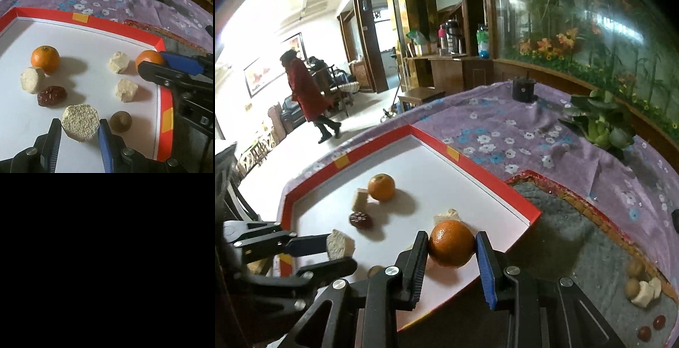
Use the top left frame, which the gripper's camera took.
Of the sesame cake at (80, 125) and the surface at (176, 67), the more remote from the camera is the surface at (176, 67).
Of the surface at (118, 101) and the surface at (146, 157), the more remote from the camera is the surface at (118, 101).
Of the surface at (47, 137) and the surface at (123, 61), the more remote from the camera is the surface at (123, 61).
The photo places the surface at (1, 10) at a depth of 0.228 m.
The photo places the surface at (9, 5) at a depth of 0.243 m.
